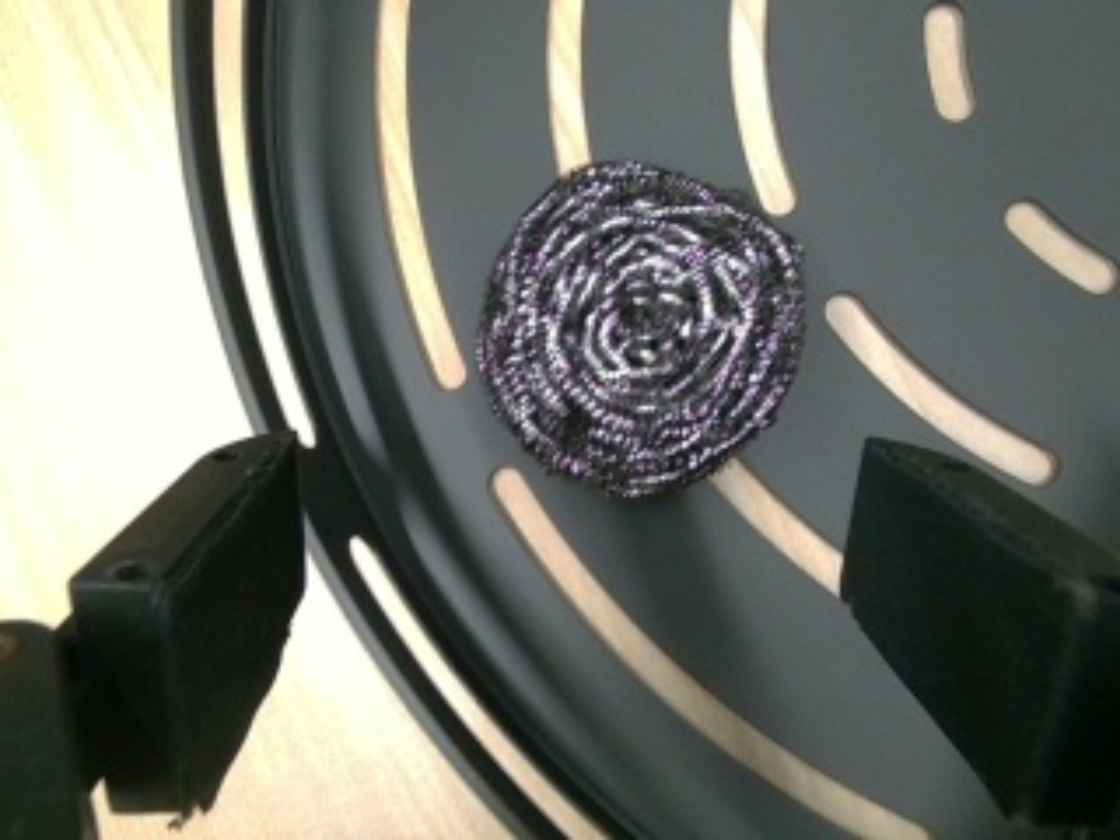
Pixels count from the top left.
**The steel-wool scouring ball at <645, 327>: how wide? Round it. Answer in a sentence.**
It measures about 6 cm.

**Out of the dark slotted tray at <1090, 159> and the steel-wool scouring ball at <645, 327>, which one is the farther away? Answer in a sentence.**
The dark slotted tray sits farther back.

